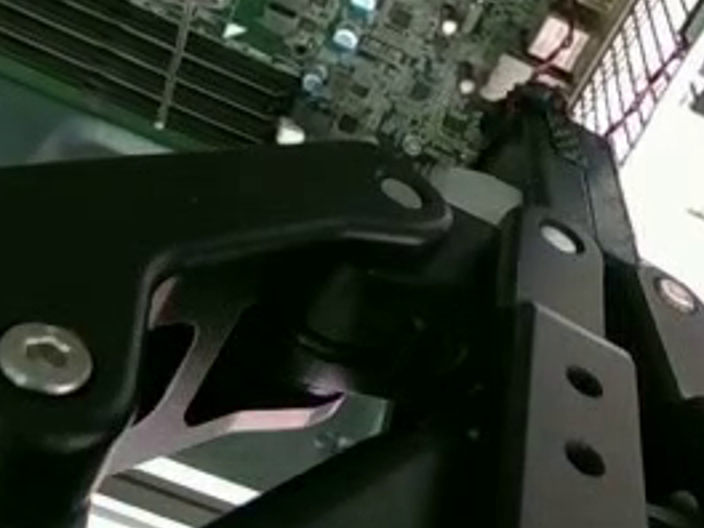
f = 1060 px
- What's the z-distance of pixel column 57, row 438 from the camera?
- Approximately 73 mm.
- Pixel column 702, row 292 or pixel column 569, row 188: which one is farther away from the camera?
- Pixel column 702, row 292.
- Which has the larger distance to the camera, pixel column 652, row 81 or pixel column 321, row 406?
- Pixel column 652, row 81.
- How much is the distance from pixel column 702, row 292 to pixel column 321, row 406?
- Approximately 341 mm.
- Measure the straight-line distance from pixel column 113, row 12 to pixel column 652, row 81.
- Approximately 209 mm.
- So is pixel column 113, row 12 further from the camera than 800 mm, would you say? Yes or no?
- No.
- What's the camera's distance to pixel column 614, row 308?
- Approximately 125 mm.
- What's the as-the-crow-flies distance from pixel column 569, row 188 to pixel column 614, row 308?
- Approximately 23 mm.
